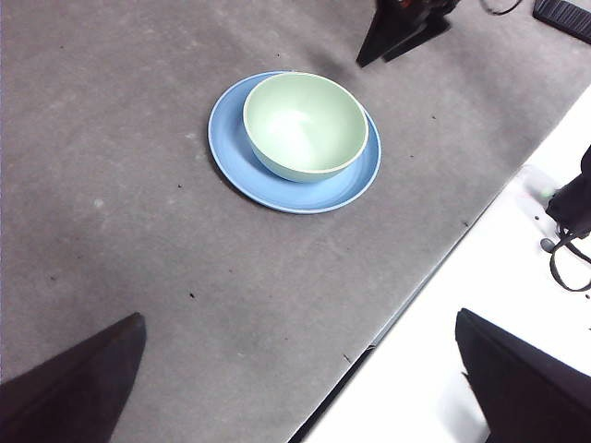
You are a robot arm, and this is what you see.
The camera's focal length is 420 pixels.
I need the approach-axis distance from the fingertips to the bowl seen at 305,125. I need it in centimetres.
40.3

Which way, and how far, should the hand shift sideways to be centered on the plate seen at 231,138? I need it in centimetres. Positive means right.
-8.1

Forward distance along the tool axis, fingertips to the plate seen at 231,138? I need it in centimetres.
37.2

